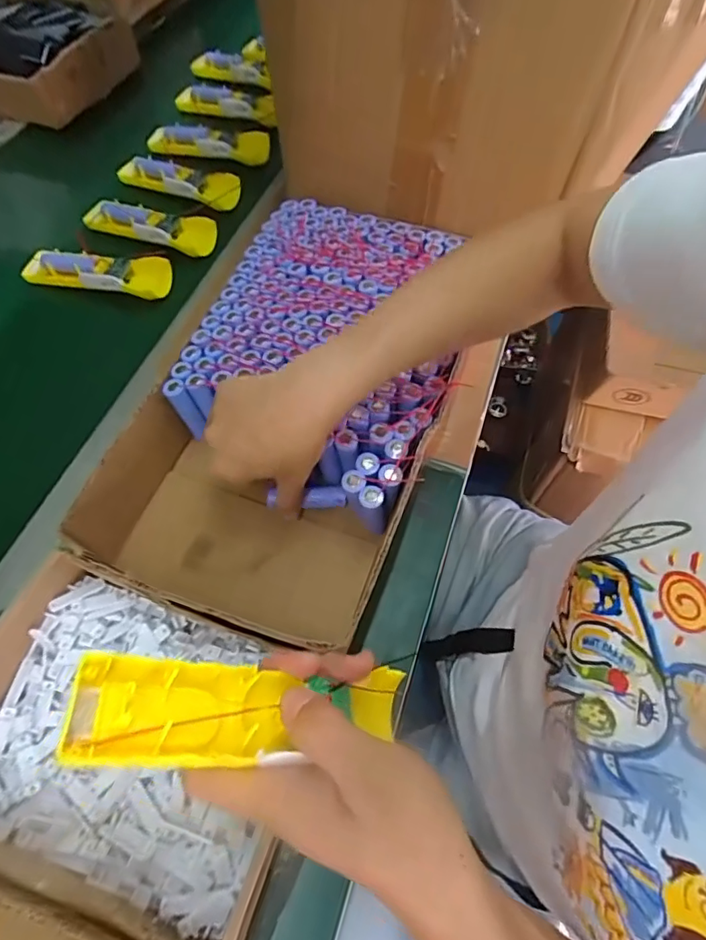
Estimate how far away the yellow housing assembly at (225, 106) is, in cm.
69.1
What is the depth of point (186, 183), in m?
0.613
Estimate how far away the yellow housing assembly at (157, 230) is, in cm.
58.7
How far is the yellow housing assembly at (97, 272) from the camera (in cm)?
55.3
